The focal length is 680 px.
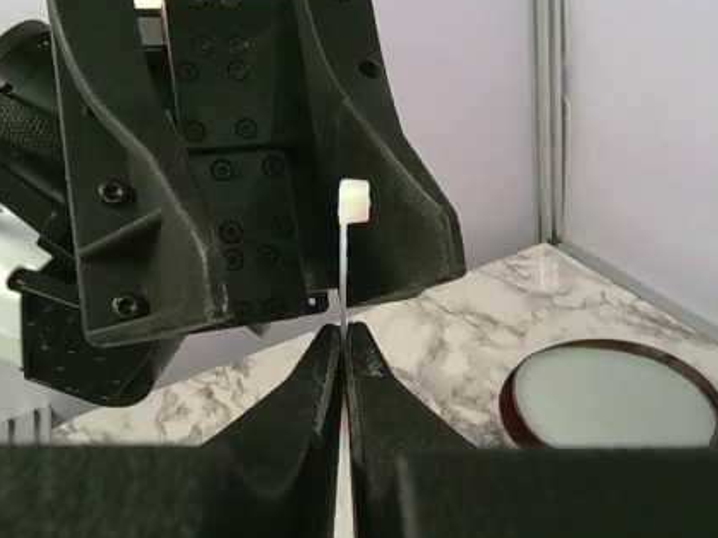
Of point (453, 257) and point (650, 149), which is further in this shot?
point (650, 149)

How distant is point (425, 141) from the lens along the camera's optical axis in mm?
869

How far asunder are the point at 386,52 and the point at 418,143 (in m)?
0.127

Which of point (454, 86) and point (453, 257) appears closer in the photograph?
point (453, 257)

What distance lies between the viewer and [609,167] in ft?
2.860

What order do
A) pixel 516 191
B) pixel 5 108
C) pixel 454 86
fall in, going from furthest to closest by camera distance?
pixel 516 191 → pixel 454 86 → pixel 5 108

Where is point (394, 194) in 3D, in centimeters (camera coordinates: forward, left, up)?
(14.0, -0.7, 1.5)

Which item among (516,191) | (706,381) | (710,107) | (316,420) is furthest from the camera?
(516,191)

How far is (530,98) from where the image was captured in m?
0.912

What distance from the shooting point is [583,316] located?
815 mm

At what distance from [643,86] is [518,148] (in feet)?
0.659

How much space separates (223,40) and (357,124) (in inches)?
2.44

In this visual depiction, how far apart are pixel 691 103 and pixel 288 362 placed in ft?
1.784

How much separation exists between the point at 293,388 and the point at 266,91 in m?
0.112

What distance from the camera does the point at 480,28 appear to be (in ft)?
2.746

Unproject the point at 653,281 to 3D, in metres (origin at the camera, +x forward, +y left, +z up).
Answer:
(0.859, -0.377, -0.016)

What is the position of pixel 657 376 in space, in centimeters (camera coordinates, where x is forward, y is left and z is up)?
(66.4, -29.5, -10.6)

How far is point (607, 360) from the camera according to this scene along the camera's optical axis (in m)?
0.694

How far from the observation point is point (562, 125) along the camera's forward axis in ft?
3.025

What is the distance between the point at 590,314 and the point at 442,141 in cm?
28.7

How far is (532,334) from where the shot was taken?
0.797 metres

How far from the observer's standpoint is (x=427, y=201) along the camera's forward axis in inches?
5.08

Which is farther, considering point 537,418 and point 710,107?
point 710,107
